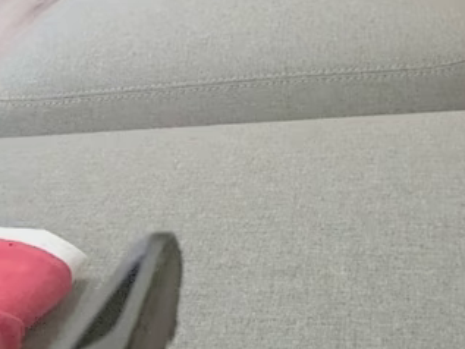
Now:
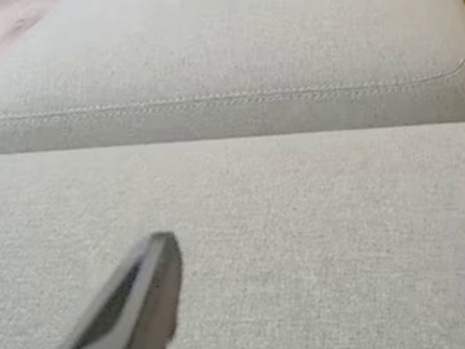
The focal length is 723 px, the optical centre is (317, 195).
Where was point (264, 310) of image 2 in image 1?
[292, 307]
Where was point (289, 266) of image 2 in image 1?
[318, 260]
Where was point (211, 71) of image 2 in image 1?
[235, 52]
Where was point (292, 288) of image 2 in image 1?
[321, 284]
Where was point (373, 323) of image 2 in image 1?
[406, 323]
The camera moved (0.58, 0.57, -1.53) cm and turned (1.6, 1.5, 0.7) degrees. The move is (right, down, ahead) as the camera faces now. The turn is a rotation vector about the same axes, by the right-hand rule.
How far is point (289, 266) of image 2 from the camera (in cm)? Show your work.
Same point in image 1: (318, 260)
Lens distortion: small
Without the rotation = (318, 260) rotated by (-1.6, -1.5, -0.7) degrees = (300, 281)
Shift in y = 281 - 266 = 15 px
Pixels from centre = 281 - 195 = 86 px
Depth = (focal length * move down - pixels from centre * move ahead) / shift = (723 * 0.57 - 86 * (-1.53)) / 15 = (412.11 - (-131.58)) / 15 = 543.69 / 15 = 36.2 cm
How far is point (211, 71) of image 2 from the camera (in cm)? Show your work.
Same point in image 1: (235, 52)
Lens distortion: small
Without the rotation = (235, 52) rotated by (-1.6, -1.5, -0.7) degrees = (215, 74)
Shift in x = 215 - 211 = 4 px, too small to triangulate
Depth ~ 69.9 cm
